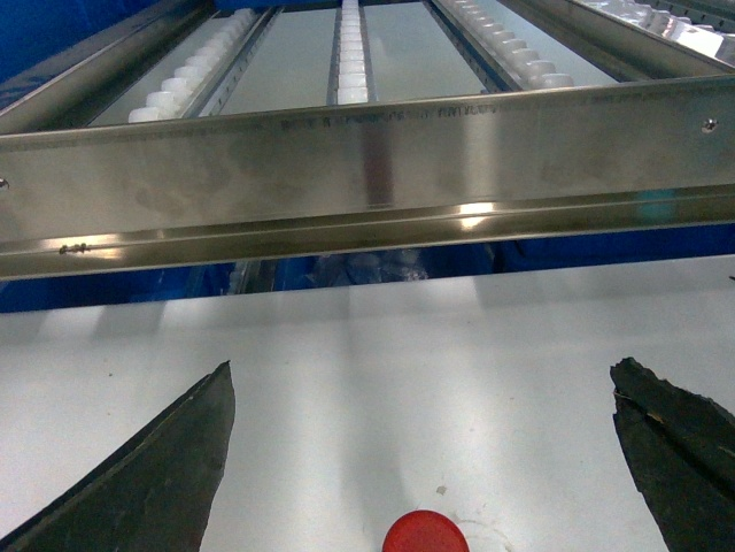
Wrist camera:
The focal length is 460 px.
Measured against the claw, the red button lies right.
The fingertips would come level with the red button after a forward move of 46mm.
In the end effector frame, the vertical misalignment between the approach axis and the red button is 127mm down.
